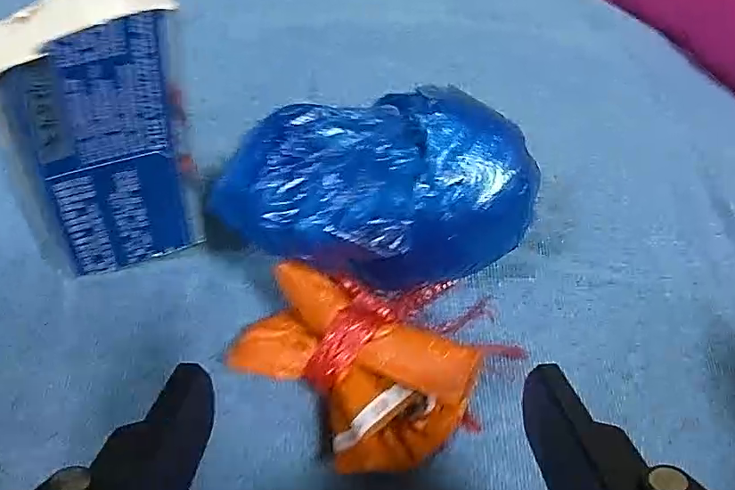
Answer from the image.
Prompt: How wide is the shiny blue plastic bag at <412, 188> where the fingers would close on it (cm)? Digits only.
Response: 5.5

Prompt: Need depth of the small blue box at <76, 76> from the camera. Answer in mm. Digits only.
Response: 128

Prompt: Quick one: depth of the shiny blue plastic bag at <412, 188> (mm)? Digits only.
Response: 153

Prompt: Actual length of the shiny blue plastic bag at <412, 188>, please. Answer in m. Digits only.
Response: 0.101

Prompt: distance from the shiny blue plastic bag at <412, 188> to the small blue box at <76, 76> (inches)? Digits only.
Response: 3.9

